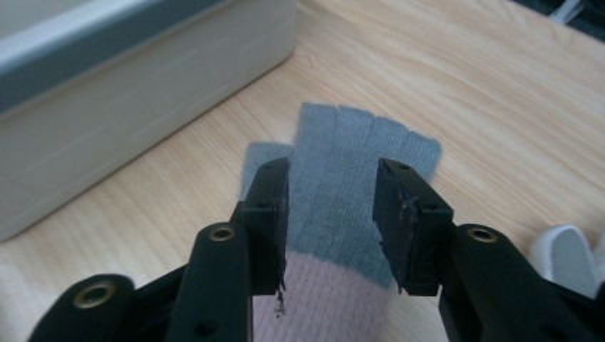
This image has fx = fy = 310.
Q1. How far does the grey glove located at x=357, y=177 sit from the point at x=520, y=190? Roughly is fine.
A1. Around 10 cm.

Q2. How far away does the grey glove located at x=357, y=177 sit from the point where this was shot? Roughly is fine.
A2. Around 18 cm.

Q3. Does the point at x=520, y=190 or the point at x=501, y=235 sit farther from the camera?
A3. The point at x=520, y=190.

